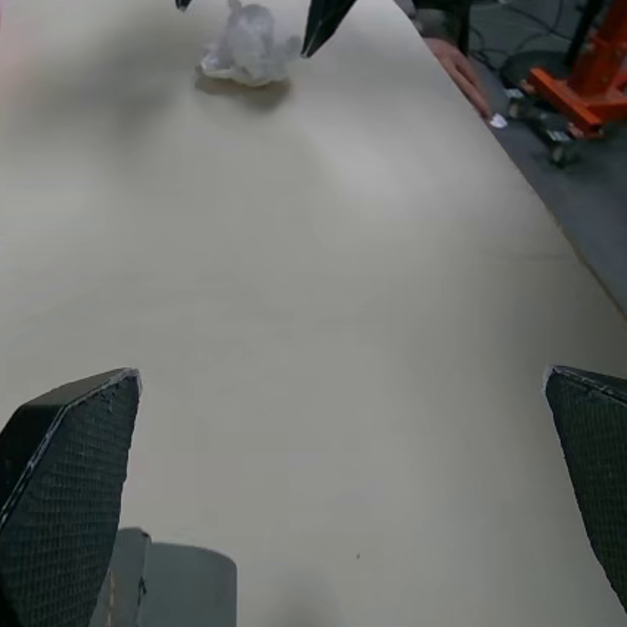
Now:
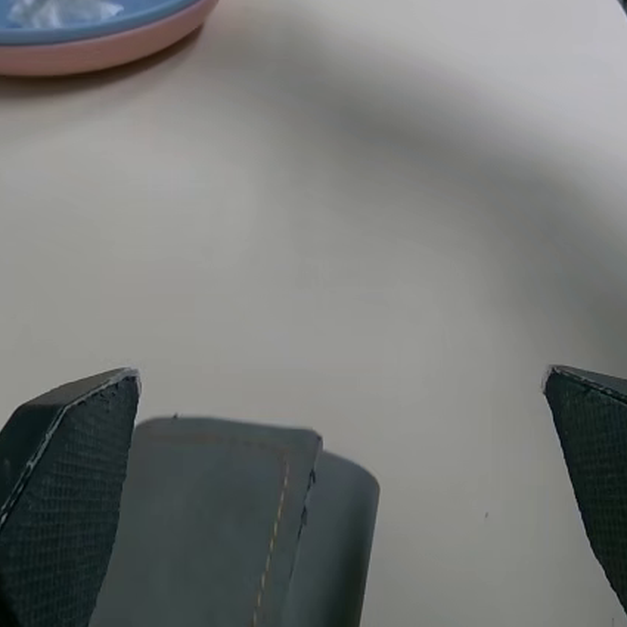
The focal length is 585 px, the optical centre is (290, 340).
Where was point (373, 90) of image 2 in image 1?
[179, 118]
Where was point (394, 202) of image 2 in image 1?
[214, 235]
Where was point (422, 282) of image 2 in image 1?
[254, 316]
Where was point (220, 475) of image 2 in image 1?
hidden
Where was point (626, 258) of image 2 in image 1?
[449, 256]
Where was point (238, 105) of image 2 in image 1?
[31, 151]
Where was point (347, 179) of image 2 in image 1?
[161, 217]
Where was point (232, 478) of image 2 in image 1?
hidden
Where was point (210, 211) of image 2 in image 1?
[9, 276]
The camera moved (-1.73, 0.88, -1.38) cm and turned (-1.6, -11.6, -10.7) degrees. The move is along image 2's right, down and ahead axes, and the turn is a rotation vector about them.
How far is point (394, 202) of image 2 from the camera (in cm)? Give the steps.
In image 1: (214, 235)
Lens distortion: small
With the camera's turn undone = (214, 235) rotated by (1.6, 11.6, 10.7) degrees = (355, 217)
Parallax in x = 355 - 394 = -39 px
Pixels from centre = 355 - 290 = 65 px
Depth = (focal length × move right - pixels from centre × move ahead) / parallax = (585 × (-1.73) - 65 × (-1.38)) / (-39) = (-1012.05 - (-89.7)) / (-39) = -922.35 / (-39) = 23.7 cm
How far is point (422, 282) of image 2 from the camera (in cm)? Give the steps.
In image 1: (254, 316)
Lens distortion: small
With the camera's turn undone = (254, 316) rotated by (1.6, 11.6, 10.7) degrees = (379, 304)
Parallax in x = 379 - 422 = -43 px
Pixels from centre = 379 - 290 = 89 px
Depth = (focal length × move right - pixels from centre × move ahead) / parallax = (585 × (-1.73) - 89 × (-1.38)) / (-43) = (-1012.05 - (-122.82)) / (-43) = -889.23 / (-43) = 20.7 cm
